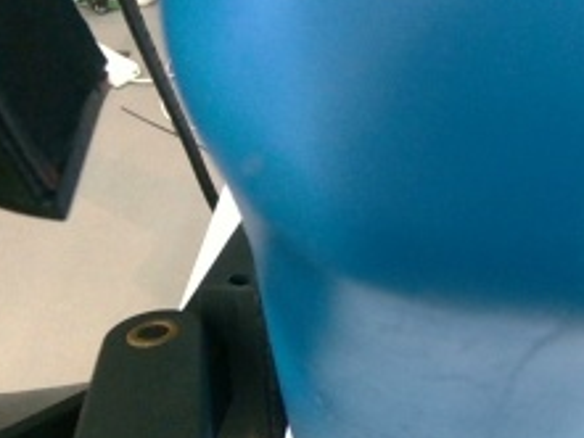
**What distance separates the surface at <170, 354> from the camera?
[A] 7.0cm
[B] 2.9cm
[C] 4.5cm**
A

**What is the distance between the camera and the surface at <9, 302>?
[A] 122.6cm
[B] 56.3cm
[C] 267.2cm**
A

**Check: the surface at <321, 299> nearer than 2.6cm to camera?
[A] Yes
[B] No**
B

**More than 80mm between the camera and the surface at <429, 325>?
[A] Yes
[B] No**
B

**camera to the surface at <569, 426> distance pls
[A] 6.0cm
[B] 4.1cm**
A

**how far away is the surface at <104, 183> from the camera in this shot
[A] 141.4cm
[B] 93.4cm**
A

